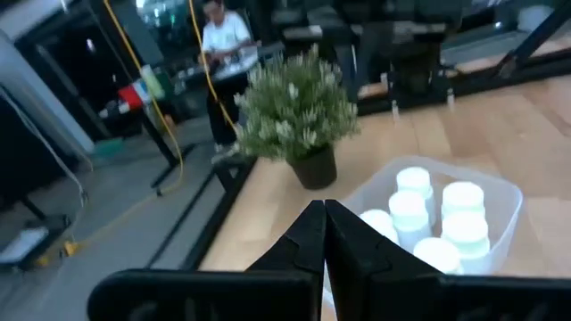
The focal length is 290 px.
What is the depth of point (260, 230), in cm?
45.9
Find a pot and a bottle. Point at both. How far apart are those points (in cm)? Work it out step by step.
Pot: pixel (316, 168), depth ~ 45.6 cm
Bottle: pixel (407, 206), depth ~ 30.2 cm
Gap across the image ~ 8.9 cm
Depth gap = 45.6 - 30.2 = 15.4 cm
Distance = sqrt(gap across the image**2 + depth gap**2) = sqrt(8.9**2 + 15.4**2) = 17.8 cm
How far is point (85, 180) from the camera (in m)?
3.478
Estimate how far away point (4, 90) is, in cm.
304.8
